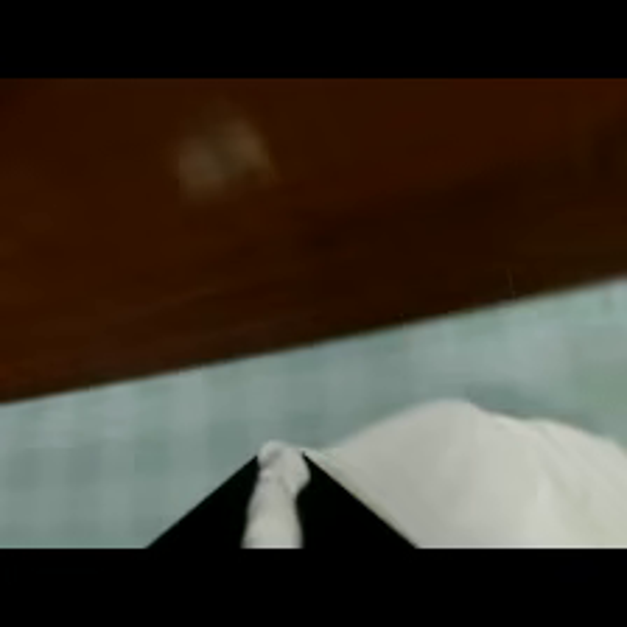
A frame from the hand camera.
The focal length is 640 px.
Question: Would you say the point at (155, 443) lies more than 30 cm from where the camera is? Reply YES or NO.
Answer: YES

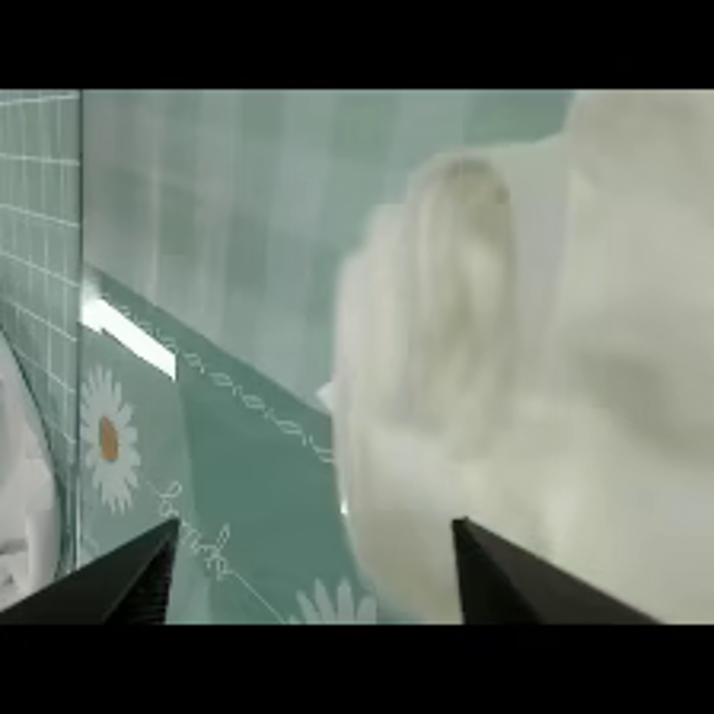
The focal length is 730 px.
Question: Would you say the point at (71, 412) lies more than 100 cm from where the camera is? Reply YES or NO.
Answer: NO

